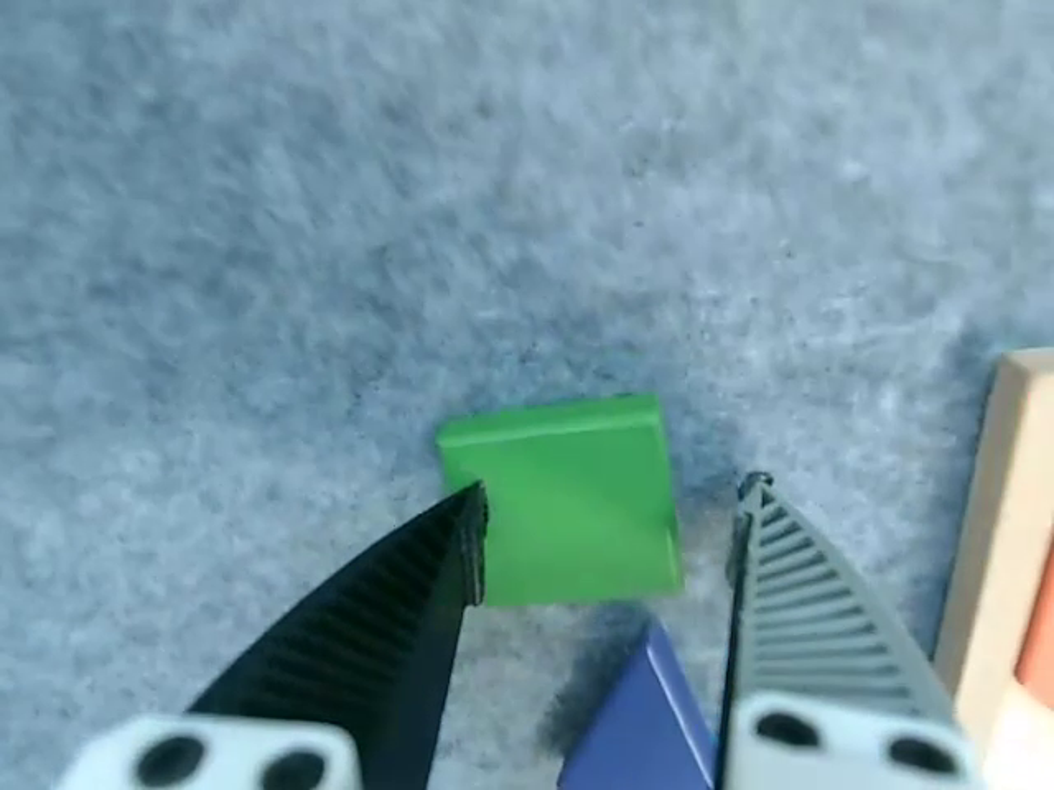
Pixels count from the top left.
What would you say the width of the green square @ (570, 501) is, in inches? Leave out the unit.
1.1
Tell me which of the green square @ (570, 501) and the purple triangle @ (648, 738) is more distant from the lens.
purple triangle
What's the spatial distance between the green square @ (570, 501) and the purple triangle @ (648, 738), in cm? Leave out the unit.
5.3
